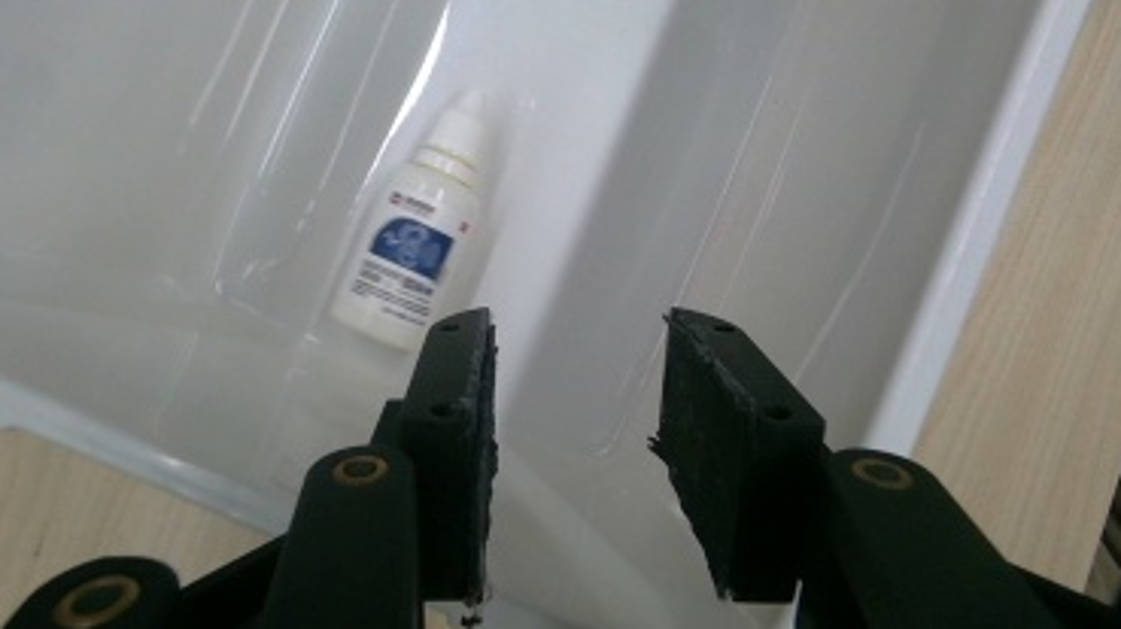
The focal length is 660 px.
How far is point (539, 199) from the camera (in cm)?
22.7
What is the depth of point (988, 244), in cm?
10.0
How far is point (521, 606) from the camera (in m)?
0.08
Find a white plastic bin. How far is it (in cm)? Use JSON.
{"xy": [685, 202], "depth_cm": 22.8}
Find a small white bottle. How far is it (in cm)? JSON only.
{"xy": [426, 208], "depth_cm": 22.6}
